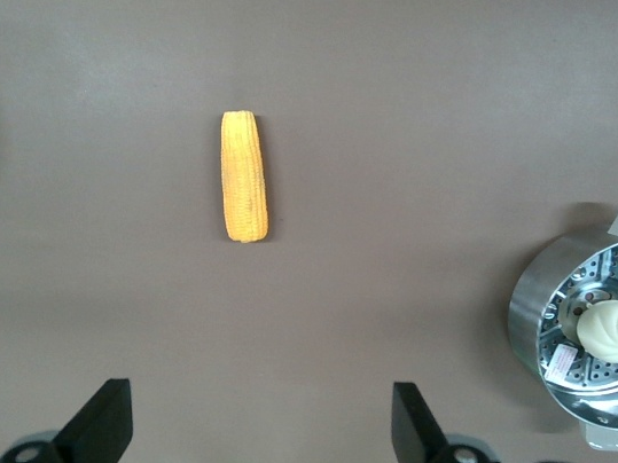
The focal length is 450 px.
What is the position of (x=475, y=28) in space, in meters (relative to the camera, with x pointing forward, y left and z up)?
(0.525, -0.195, 0.240)

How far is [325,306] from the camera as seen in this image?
58.9cm

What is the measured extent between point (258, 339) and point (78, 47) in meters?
0.430

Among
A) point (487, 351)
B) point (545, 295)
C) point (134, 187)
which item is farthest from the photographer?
point (487, 351)

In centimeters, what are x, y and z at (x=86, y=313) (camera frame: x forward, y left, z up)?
(58.7, 30.1, -11.1)

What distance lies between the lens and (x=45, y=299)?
582 mm

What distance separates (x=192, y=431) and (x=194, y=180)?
356 millimetres

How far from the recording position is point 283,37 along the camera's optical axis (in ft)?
1.717

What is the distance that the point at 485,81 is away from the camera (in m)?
0.537

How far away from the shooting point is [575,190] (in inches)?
22.20

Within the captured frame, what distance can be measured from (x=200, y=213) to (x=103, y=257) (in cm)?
14.2

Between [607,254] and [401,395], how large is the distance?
555 millimetres

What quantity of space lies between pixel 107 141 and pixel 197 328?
268 millimetres

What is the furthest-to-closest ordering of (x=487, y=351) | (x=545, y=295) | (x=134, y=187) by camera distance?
(x=487, y=351) → (x=134, y=187) → (x=545, y=295)

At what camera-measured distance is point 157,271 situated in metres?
0.577

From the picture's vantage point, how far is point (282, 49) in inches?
20.72

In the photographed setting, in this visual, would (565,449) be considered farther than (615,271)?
Yes

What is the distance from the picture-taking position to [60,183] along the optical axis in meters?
0.553

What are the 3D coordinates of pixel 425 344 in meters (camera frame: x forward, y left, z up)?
(0.601, -0.157, -0.152)

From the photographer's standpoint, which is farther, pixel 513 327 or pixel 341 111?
pixel 513 327

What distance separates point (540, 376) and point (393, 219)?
0.855ft

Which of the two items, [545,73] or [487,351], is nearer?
[545,73]

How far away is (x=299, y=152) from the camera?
0.550 meters
